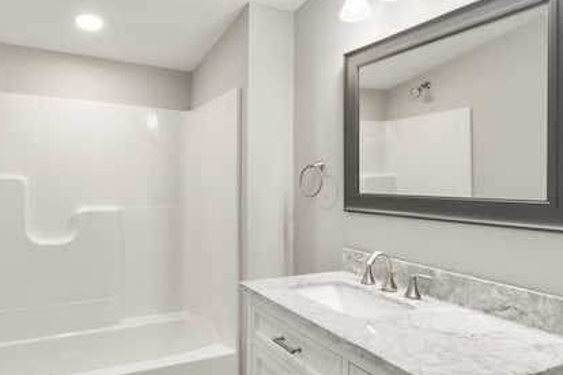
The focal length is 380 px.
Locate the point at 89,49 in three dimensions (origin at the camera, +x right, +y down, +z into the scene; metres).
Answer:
(-1.33, -0.95, 2.47)

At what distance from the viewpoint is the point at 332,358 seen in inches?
46.1

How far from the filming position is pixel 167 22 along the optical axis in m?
2.27

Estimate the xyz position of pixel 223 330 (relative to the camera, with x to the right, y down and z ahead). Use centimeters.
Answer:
(-35, 85, 227)

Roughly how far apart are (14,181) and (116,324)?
119 cm

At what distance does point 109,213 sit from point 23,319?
0.86m

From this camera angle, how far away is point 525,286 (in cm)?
132

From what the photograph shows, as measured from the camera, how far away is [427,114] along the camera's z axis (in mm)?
1611

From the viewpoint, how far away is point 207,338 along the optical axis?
8.07ft

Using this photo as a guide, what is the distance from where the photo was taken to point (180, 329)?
2.67 meters

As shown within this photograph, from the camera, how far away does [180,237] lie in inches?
114

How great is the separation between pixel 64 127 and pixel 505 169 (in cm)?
245

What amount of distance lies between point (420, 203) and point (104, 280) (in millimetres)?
2095

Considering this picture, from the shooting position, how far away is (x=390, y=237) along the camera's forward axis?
69.4 inches

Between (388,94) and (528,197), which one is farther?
(388,94)

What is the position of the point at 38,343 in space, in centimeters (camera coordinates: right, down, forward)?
(-154, 99, 223)

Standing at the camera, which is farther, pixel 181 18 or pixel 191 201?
pixel 191 201

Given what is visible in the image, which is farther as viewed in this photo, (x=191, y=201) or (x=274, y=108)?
(x=191, y=201)

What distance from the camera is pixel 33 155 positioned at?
2316 millimetres

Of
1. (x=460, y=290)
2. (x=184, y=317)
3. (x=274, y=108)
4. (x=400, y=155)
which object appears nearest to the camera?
(x=460, y=290)

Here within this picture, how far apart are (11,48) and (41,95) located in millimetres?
350

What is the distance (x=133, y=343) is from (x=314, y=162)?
5.75 ft

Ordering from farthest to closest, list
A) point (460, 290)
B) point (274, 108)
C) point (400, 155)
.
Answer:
point (274, 108) → point (400, 155) → point (460, 290)
